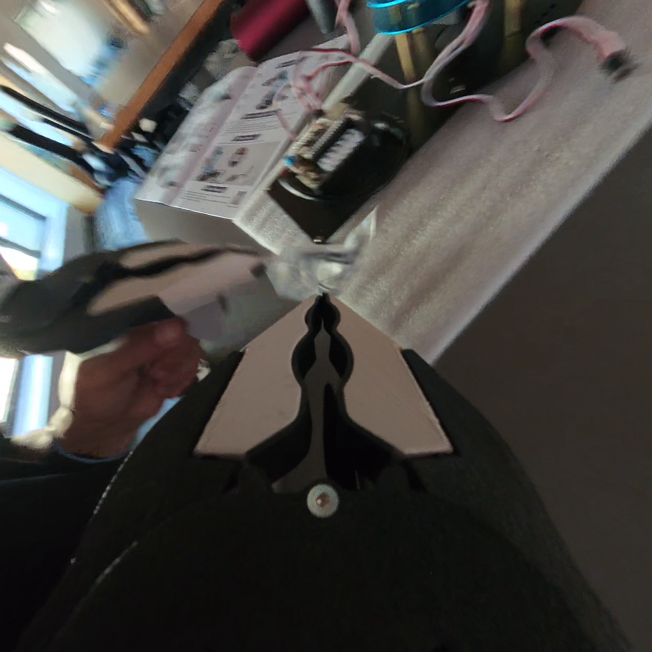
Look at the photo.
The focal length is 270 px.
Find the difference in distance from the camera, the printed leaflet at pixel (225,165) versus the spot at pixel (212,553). About 35.3 cm
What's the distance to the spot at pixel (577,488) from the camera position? About 11.0 cm
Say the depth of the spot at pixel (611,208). About 13.7 cm
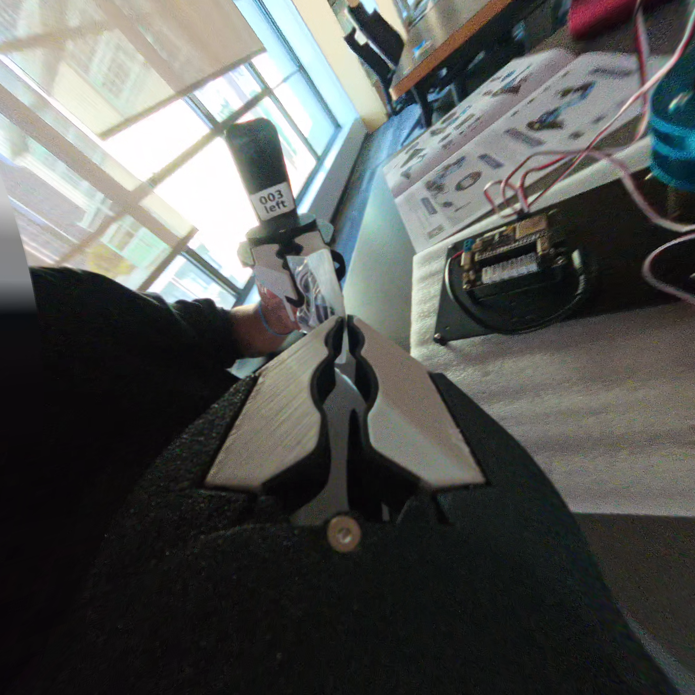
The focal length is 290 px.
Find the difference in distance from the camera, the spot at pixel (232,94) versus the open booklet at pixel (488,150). About 225.5 cm
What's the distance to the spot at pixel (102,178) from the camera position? About 159.0 cm
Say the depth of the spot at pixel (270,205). About 29.6 cm
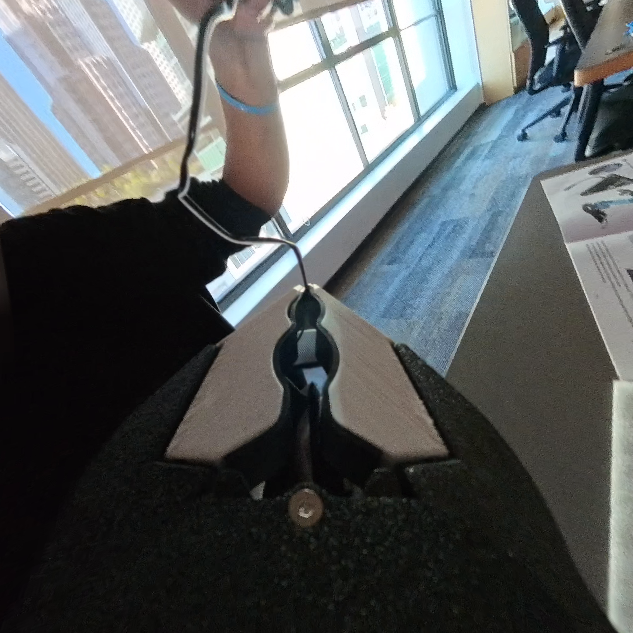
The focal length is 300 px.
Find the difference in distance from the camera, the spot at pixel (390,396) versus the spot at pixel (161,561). About 3.4 cm
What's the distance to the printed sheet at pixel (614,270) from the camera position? About 30.7 cm
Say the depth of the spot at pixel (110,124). About 142.6 cm
